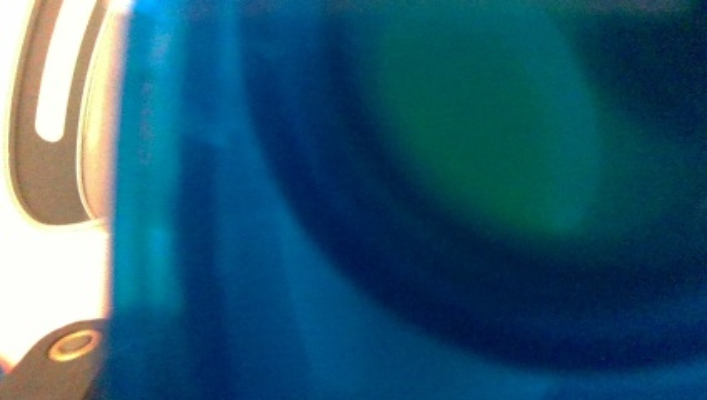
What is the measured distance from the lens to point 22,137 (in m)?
0.162

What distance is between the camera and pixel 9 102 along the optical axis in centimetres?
15.6

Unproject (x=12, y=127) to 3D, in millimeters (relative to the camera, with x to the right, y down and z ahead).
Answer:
(-149, -32, 157)

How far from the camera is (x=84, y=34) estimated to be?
0.626ft

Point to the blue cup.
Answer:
(401, 219)

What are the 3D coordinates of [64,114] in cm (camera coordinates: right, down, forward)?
(-14.9, -4.4, 18.4)

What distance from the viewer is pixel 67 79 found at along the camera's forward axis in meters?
0.187

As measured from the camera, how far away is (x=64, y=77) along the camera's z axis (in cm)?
18.5

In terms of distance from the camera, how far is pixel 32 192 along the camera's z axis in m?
0.164

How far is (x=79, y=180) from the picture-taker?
0.186 metres

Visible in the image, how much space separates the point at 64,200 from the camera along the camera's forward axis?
178mm
